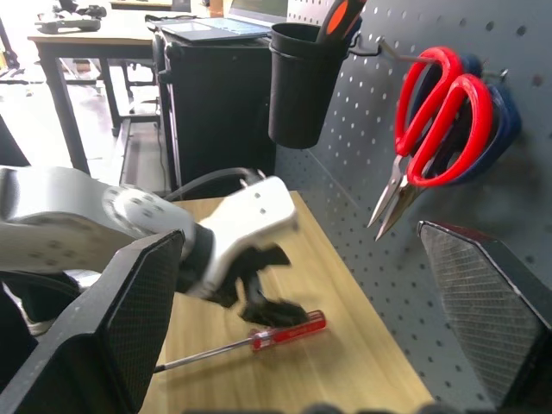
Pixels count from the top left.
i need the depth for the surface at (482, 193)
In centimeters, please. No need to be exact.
24
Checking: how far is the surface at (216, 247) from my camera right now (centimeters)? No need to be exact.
28
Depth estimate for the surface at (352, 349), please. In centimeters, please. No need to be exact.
36
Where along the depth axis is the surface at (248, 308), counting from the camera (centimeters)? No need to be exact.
32
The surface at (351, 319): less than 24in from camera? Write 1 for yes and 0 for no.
1
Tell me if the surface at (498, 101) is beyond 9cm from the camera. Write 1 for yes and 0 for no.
1
